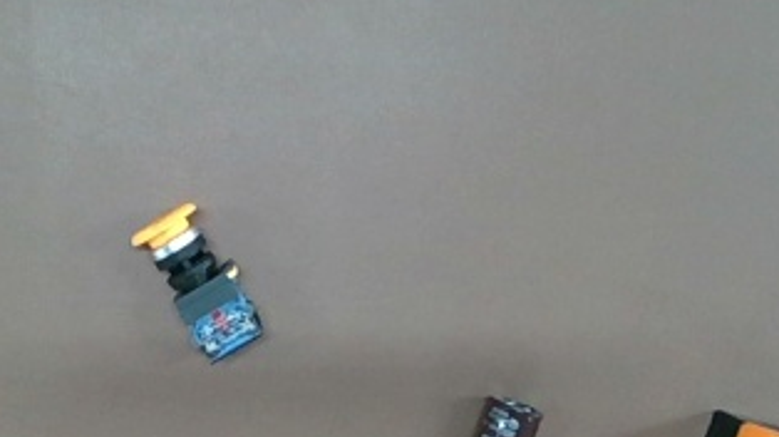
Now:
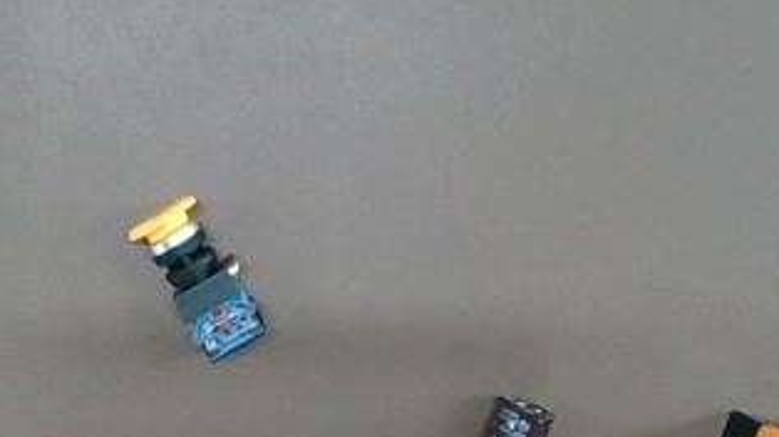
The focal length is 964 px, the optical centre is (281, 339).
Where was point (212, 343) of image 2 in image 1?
[211, 345]
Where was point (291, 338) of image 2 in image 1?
[288, 340]
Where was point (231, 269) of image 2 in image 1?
[230, 273]
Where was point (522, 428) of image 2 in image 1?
[512, 426]
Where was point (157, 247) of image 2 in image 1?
[158, 251]
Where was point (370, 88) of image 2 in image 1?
[363, 99]
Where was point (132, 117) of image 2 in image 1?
[135, 129]
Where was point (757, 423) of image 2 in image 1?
[739, 421]
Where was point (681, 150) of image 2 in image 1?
[661, 158]
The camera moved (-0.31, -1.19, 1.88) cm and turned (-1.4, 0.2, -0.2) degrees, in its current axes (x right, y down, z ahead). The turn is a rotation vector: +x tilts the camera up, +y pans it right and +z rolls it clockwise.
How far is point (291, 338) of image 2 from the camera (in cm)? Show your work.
Same point in image 1: (288, 340)
Lens distortion: small
Without the rotation = (288, 340) rotated by (1.4, -0.2, 0.2) degrees = (285, 316)
Disparity in y = 316 − 338 = -22 px
Pixels from centre = 316 − 339 = -23 px
Depth = (focal length × move down − pixels from centre × move ahead) ÷ disparity = (964 × (-1.19) − (-23) × 1.88) ÷ (-22) = (-1147.16 − (-43.24)) ÷ (-22) = -1103.92 ÷ (-22) = 50.2 cm
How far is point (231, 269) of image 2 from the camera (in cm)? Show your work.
Same point in image 1: (230, 273)
Lens distortion: small
Without the rotation = (230, 273) rotated by (1.4, -0.2, 0.2) degrees = (227, 249)
Disparity in y = 249 − 269 = -20 px
Pixels from centre = 249 − 339 = -90 px
Depth = (focal length × move down − pixels from centre × move ahead) ÷ disparity = (964 × (-1.19) − (-90) × 1.88) ÷ (-20) = (-1147.16 − (-169.2)) ÷ (-20) = -977.96 ÷ (-20) = 48.9 cm
